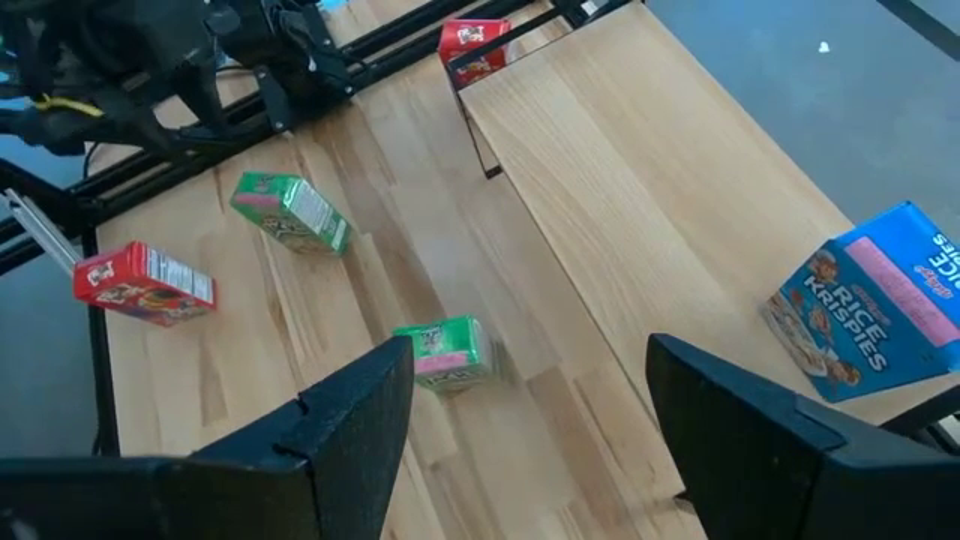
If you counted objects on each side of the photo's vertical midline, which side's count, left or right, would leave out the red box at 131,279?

right

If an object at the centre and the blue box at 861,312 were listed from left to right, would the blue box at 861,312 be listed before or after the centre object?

after

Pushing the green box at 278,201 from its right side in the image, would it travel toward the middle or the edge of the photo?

the edge

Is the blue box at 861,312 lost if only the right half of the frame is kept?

no

